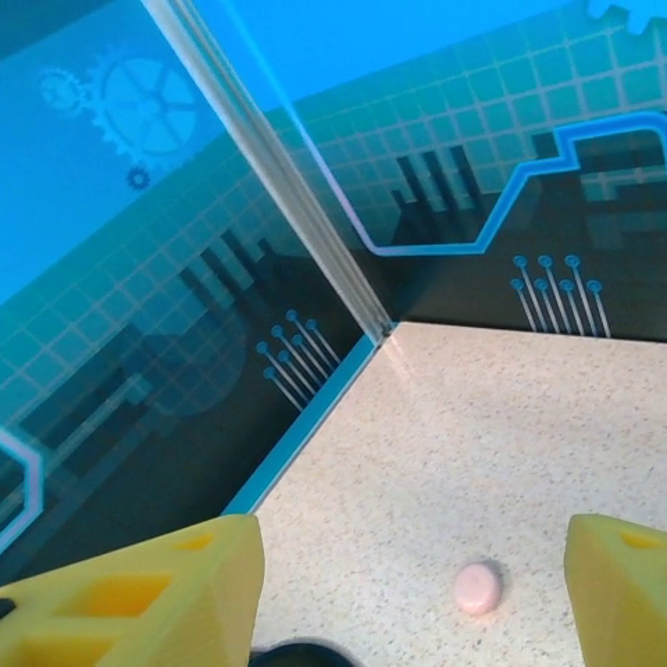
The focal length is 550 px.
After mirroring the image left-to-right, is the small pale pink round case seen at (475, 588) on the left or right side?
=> Left
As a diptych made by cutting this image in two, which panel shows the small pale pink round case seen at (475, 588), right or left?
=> Right
